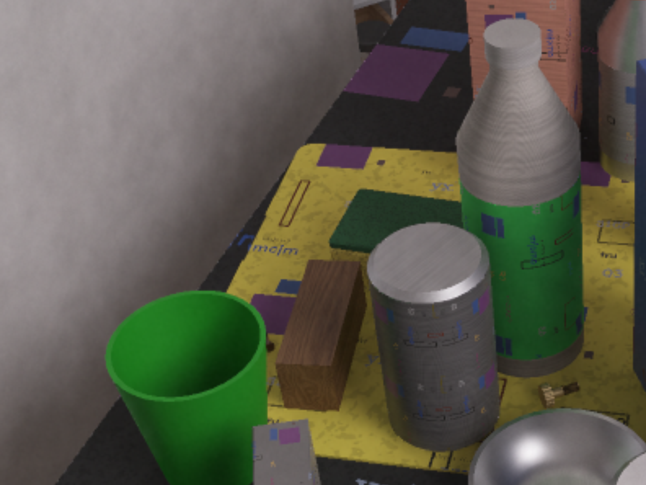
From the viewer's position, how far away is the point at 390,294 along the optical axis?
75.8cm

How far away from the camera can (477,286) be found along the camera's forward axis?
0.758m

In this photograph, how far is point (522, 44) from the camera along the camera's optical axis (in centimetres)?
74.3

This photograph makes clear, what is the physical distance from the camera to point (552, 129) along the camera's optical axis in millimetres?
768

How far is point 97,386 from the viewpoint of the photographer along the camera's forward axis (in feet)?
3.946

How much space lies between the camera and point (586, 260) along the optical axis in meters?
0.940

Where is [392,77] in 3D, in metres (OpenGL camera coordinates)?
(0.055, 0.130, -1.144)

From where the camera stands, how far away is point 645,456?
662mm

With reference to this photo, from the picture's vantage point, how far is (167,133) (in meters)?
1.239

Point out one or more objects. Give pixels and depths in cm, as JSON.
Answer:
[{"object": "bottle", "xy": [627, 43], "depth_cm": 93.4}]
